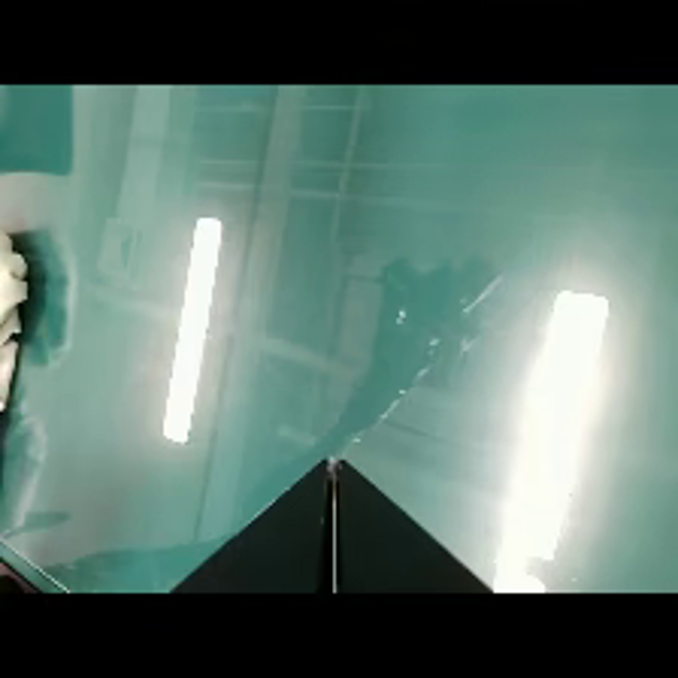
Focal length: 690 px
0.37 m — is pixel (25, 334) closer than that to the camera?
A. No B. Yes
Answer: A
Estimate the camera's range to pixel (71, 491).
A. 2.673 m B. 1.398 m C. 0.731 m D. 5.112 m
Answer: C
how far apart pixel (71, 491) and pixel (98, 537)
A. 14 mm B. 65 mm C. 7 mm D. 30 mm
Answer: B
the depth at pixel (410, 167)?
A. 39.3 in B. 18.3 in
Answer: B
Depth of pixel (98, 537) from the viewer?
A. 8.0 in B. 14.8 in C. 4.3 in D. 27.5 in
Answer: D
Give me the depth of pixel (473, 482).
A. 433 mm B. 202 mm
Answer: A
